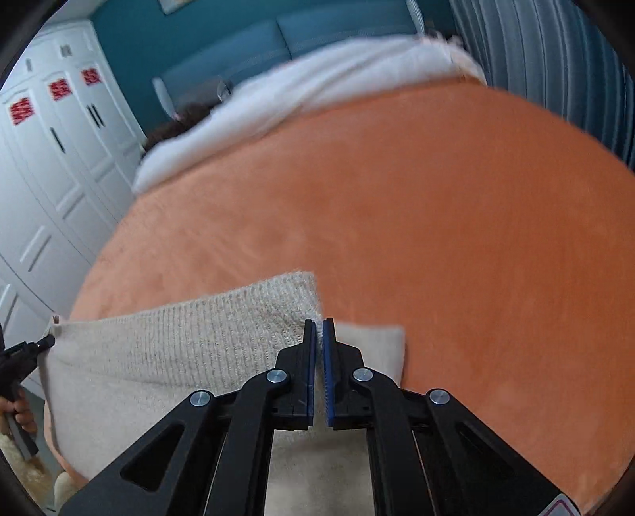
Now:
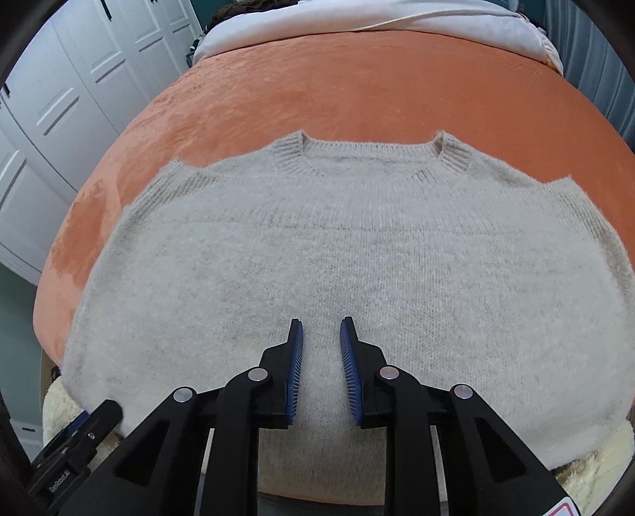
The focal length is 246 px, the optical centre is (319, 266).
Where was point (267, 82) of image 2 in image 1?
[151, 257]
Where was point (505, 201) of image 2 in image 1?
hidden
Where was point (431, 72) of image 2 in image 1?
[276, 198]
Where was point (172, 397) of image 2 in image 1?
on the gripper
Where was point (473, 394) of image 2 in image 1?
on the gripper
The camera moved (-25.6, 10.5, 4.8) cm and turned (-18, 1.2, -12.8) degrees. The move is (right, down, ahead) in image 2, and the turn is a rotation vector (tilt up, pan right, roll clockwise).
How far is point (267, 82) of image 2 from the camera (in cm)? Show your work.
Match in image 1: (151, 257)
Lens distortion: too large to triangulate
Depth by eye ≈ 35.5 cm
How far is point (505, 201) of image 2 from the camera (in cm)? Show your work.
Match in image 1: hidden, so can't triangulate
Depth by eye ≈ 15.0 cm
